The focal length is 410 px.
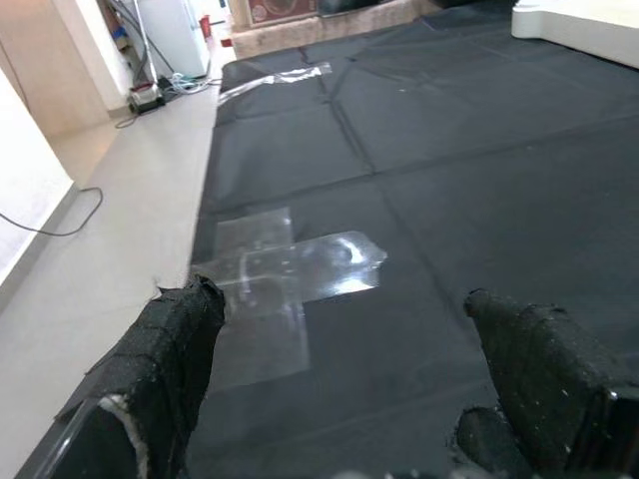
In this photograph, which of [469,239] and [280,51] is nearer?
[469,239]

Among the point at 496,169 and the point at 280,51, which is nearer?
the point at 496,169

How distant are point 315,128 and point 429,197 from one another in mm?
198

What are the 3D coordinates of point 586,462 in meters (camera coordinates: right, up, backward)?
(0.041, -0.035, -0.063)

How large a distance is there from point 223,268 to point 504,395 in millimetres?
227

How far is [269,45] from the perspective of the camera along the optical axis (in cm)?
112.2

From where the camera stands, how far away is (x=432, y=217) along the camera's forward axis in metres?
0.292

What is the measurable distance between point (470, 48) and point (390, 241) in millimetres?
469

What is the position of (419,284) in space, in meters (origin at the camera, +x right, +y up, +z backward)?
(0.058, -0.028, -0.245)

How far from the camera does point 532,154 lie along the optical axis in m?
0.336

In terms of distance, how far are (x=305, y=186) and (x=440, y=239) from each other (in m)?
0.142

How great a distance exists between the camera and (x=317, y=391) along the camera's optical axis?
20.4 cm

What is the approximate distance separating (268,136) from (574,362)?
437mm

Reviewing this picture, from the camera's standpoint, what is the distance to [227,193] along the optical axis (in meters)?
0.378

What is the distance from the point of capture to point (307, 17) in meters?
1.111

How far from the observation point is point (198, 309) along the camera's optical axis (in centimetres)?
8.6

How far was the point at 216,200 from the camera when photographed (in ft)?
1.215

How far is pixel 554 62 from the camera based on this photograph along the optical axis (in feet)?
1.629

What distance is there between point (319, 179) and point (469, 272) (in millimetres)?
175

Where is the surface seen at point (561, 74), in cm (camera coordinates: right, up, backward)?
(27.5, 19.0, -46.3)

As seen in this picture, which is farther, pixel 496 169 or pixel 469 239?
pixel 496 169

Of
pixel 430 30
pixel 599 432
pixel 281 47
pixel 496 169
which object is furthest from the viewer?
pixel 281 47

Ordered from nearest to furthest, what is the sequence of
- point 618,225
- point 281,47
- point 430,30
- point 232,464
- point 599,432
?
point 599,432 < point 232,464 < point 618,225 < point 430,30 < point 281,47
